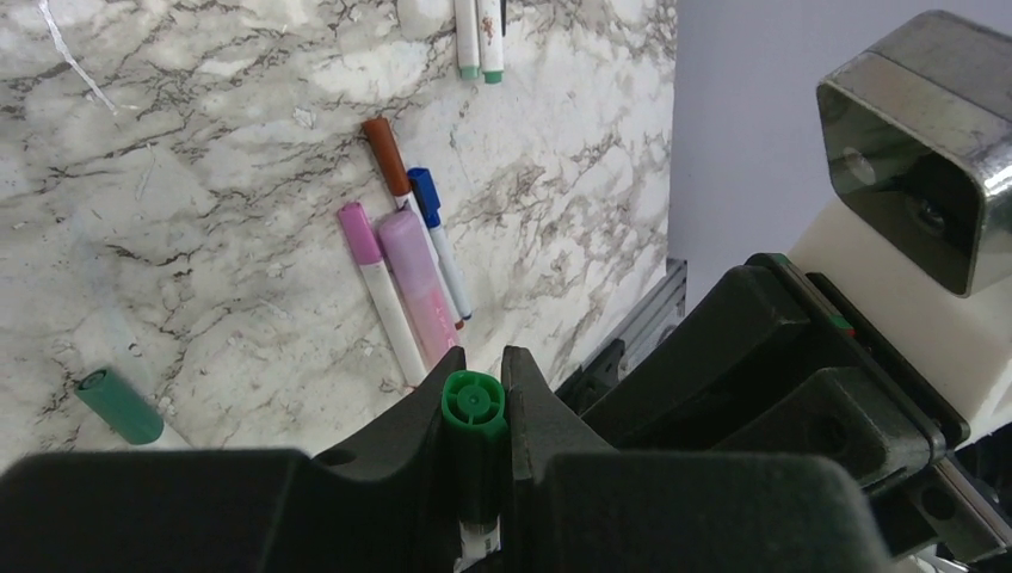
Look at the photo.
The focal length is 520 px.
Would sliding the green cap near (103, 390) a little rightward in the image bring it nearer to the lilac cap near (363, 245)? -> yes
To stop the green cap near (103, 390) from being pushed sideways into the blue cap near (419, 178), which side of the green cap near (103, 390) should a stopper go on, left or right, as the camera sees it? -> right
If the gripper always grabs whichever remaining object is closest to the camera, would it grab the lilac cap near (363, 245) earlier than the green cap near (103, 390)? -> no
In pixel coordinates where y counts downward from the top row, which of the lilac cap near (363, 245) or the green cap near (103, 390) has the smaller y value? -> the lilac cap
